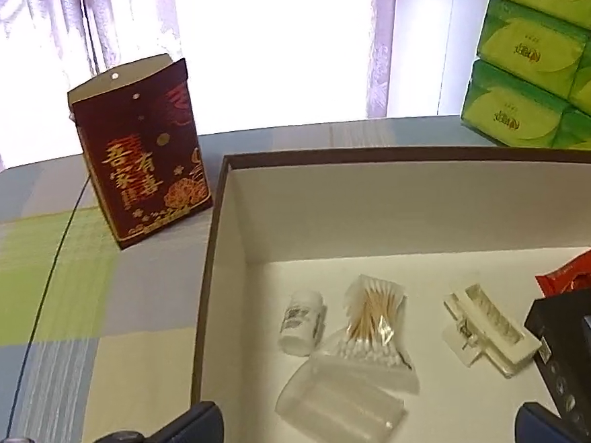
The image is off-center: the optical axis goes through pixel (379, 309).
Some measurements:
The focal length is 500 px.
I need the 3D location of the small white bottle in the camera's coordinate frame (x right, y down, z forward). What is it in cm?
(-5.0, 2.6, 36.8)
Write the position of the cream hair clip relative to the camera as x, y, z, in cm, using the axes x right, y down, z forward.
(8.7, 3.1, 37.1)
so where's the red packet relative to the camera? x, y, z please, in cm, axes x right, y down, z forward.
(17.8, -1.1, 40.1)
